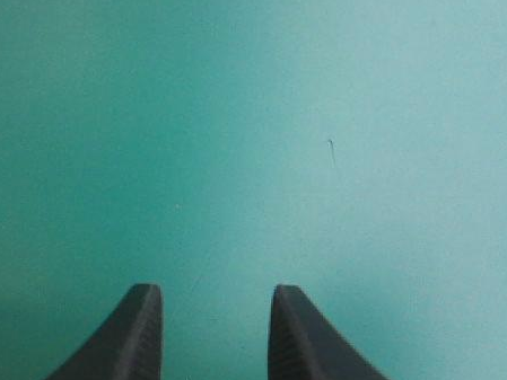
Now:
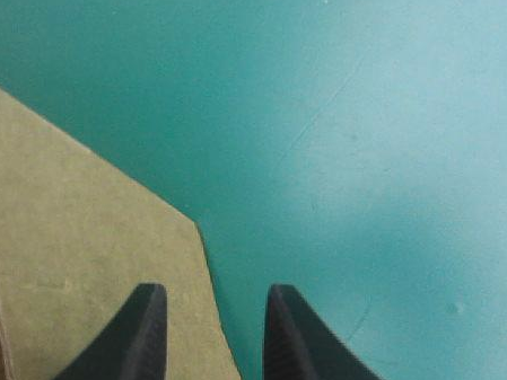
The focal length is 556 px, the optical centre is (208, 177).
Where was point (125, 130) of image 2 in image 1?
[20, 328]
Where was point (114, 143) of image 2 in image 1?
[11, 341]
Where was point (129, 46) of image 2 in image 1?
[18, 253]
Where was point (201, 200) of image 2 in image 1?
out of view
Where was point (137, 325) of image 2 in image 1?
on the gripper
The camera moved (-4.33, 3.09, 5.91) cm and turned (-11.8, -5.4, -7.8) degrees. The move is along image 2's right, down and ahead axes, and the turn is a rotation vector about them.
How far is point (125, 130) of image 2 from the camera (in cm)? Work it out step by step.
In image 1: (20, 328)
Lens distortion: small
Corrected for the turn = (20, 328) rotated by (11.8, 5.4, 7.8) degrees = (71, 186)
Shift in y = 186 − 130 = 56 px
Pixels from centre = 186 − 177 = 9 px
Depth = (focal length × move down − pixels from centre × move ahead) / shift = (556 × 3.09 − 9 × 5.91) / 56 = (1718.04 − 53.19) / 56 = 1664.85 / 56 = 29.7 cm
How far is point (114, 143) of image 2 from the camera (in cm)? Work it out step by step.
In image 1: (11, 341)
Lens distortion: small
Corrected for the turn = (11, 341) rotated by (11.8, 5.4, 7.8) degrees = (62, 197)
Shift in y = 197 − 143 = 54 px
Pixels from centre = 197 − 177 = 20 px
Depth = (focal length × move down − pixels from centre × move ahead) / shift = (556 × 3.09 − 20 × 5.91) / 54 = (1718.04 − 118.2) / 54 = 1599.84 / 54 = 29.6 cm
